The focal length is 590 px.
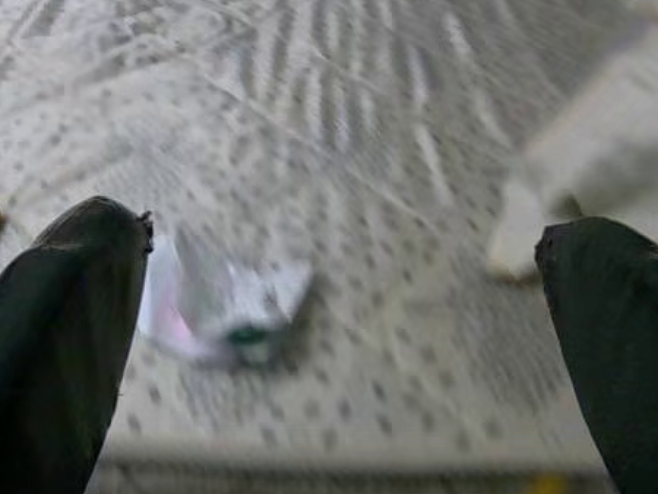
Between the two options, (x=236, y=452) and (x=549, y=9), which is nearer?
(x=236, y=452)

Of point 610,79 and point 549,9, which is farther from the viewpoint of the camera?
point 549,9

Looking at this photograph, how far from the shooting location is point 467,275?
371mm

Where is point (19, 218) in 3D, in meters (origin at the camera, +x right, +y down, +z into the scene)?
(-0.195, -0.018, 0.363)

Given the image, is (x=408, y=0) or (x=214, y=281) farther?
(x=408, y=0)

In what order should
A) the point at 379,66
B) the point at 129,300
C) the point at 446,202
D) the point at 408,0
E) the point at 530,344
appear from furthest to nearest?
1. the point at 408,0
2. the point at 379,66
3. the point at 446,202
4. the point at 530,344
5. the point at 129,300

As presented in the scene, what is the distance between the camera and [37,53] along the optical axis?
1.585 ft

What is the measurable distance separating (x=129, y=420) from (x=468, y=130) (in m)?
0.329

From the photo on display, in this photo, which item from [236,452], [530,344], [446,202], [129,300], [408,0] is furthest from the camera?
[408,0]

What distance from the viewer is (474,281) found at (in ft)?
1.207

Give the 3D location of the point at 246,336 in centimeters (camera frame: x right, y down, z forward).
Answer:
(-4.1, 4.5, 29.6)

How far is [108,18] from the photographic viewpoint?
1.749 feet

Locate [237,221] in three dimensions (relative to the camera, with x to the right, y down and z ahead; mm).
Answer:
(-59, -16, 379)

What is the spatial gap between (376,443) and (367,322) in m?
0.068

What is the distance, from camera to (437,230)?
39.4 centimetres

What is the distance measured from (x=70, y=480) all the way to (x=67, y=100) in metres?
0.432

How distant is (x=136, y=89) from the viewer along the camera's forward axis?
1.514 feet

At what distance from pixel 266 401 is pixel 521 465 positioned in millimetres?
127

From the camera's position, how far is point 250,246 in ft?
1.203

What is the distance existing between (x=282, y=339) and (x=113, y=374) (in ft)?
0.791

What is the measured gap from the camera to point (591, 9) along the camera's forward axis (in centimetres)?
65.8

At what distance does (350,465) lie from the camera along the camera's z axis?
28.9 centimetres

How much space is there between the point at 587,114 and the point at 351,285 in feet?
0.560
